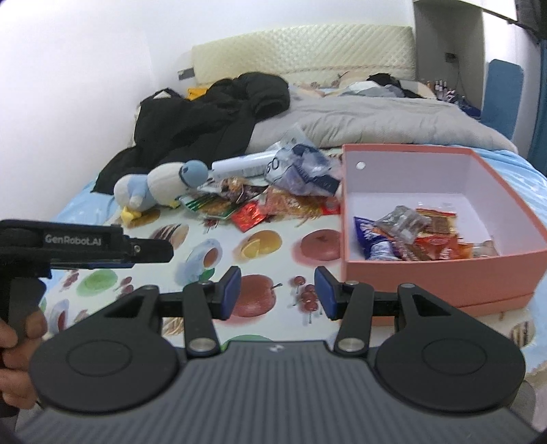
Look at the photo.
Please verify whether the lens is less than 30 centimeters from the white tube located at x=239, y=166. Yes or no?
no
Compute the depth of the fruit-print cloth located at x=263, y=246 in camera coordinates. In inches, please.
18 inches
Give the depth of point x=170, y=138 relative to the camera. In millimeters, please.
750 millimeters
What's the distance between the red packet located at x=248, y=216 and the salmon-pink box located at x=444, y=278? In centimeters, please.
39 centimeters
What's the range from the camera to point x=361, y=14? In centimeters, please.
148 centimeters
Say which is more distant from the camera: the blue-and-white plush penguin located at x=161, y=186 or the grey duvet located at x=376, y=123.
the grey duvet
